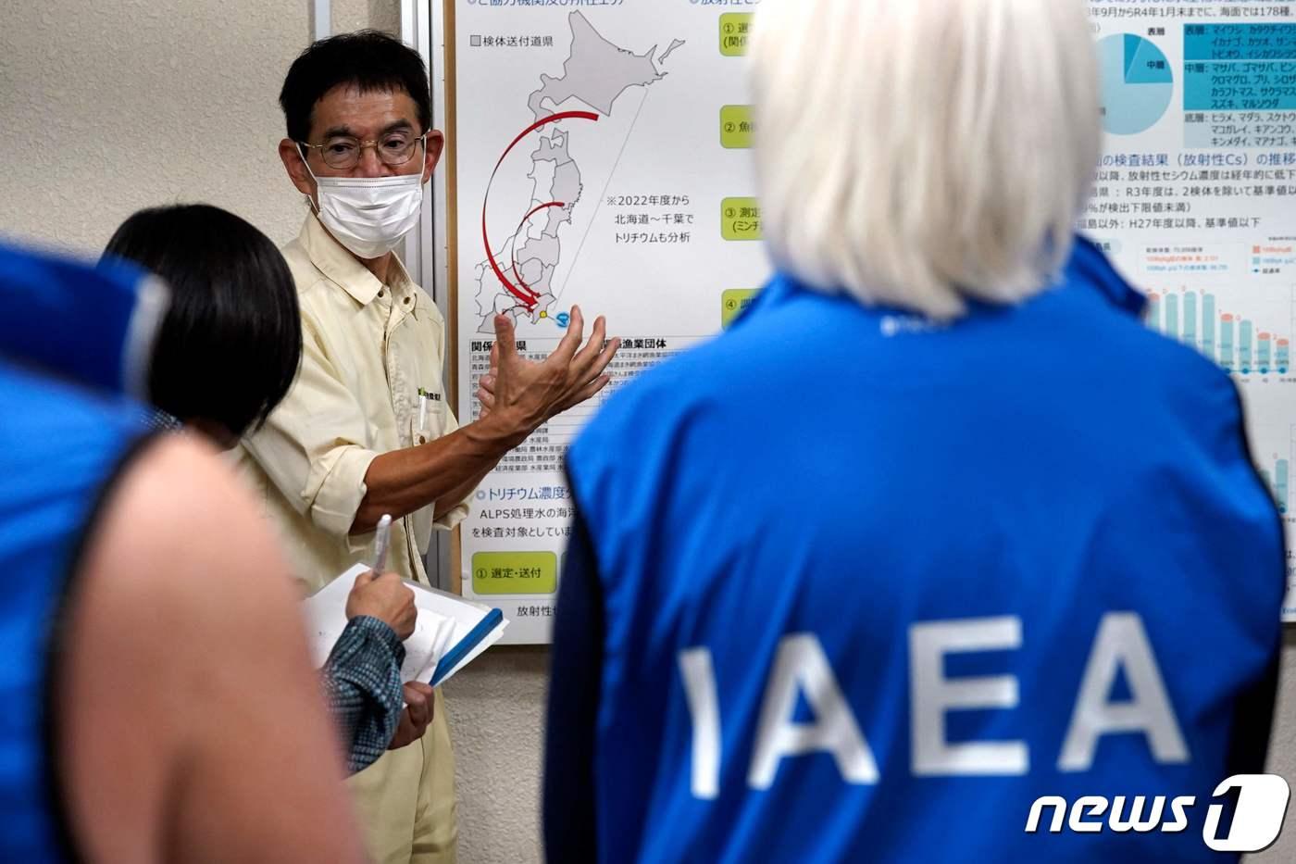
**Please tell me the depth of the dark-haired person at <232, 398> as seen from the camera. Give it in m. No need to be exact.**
Roughly 1.6 m.

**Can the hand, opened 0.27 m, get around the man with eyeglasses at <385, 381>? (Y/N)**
N.

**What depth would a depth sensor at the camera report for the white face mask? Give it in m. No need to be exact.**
Roughly 2.3 m.

